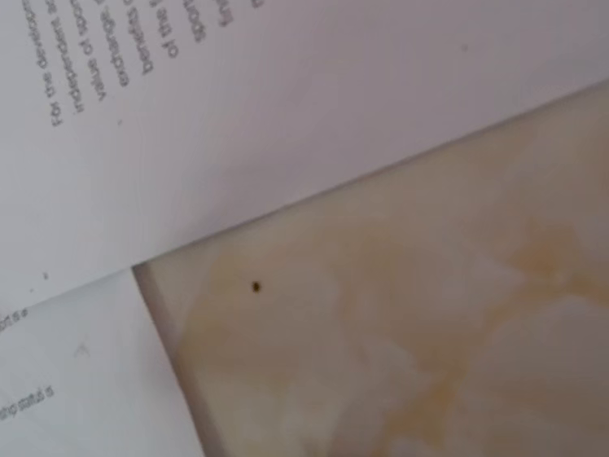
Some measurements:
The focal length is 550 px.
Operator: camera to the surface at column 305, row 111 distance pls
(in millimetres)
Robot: approximately 97 millimetres
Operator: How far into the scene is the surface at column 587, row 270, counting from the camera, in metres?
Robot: approximately 0.087 metres
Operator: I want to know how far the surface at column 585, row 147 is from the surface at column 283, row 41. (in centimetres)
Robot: approximately 4.8 centimetres
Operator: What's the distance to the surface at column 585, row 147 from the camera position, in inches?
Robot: approximately 3.3 inches
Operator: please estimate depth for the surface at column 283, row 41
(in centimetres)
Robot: approximately 9.6 centimetres
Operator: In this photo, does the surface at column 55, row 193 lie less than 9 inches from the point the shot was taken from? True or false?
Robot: true
